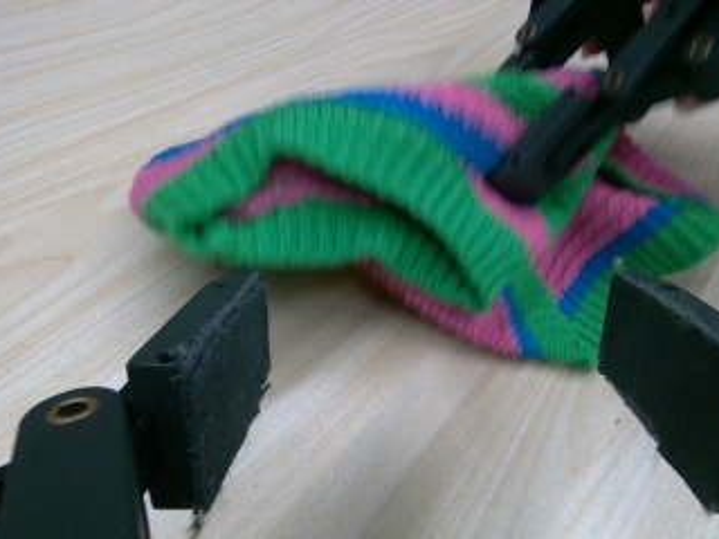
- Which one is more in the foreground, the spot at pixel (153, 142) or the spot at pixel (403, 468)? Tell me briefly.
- It's the spot at pixel (403, 468).
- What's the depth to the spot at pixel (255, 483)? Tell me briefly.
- Roughly 0.131 metres from the viewpoint.
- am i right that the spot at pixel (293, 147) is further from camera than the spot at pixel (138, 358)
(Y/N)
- Y
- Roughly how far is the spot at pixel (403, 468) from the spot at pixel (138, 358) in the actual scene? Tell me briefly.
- 0.092 metres or so.
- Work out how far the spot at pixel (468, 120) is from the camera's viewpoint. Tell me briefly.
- 0.146 metres, roughly.
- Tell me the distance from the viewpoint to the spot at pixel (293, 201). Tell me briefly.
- It's roughly 0.143 metres from the lens.
